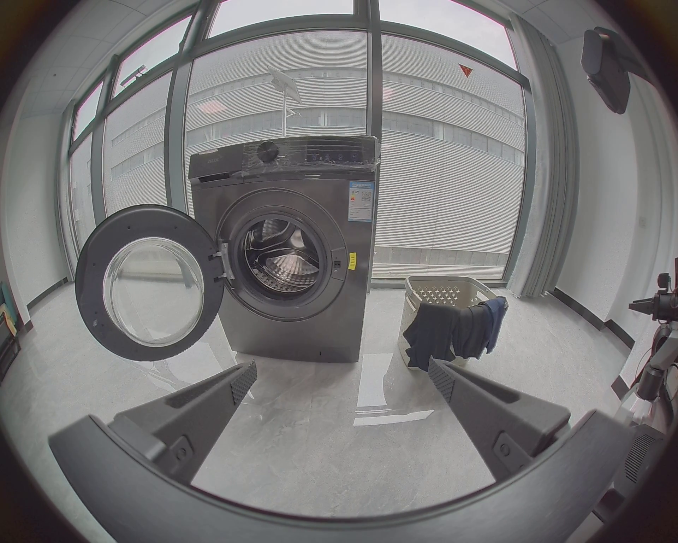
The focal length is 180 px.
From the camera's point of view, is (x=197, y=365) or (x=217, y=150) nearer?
(x=217, y=150)

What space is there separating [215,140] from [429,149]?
1.55 meters

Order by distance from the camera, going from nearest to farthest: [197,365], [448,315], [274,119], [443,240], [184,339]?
[184,339], [448,315], [197,365], [274,119], [443,240]

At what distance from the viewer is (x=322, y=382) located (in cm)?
66.8

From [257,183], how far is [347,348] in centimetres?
66.8

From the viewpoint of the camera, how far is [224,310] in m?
0.66

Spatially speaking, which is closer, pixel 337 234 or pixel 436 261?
pixel 337 234

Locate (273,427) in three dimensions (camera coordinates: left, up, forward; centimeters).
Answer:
(21.7, -52.2, 47.8)

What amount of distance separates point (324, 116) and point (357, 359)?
141.9cm

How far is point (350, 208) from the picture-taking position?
493 mm

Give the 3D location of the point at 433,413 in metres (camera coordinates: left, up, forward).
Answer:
(-0.344, -0.517, 0.519)

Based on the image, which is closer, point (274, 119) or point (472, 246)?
point (274, 119)

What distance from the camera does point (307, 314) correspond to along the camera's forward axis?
642 mm

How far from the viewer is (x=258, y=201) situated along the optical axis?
492 mm

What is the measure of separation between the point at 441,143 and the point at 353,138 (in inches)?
43.42

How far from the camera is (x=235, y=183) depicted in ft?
1.53

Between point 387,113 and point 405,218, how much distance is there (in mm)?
758

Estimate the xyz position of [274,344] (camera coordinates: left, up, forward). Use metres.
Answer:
(0.265, -0.306, 0.711)

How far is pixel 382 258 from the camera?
1.40 meters

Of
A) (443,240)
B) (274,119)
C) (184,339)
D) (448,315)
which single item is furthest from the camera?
(443,240)

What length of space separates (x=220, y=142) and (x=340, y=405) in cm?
171.8

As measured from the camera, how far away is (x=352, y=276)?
0.58 m

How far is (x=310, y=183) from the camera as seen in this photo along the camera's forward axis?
0.47 metres
